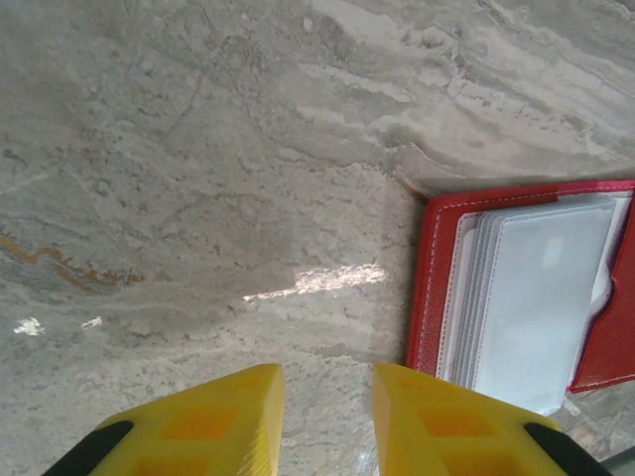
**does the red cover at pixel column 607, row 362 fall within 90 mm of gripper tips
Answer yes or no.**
No.

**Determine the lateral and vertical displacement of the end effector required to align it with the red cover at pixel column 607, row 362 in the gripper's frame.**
Right by 135 mm, down by 62 mm.

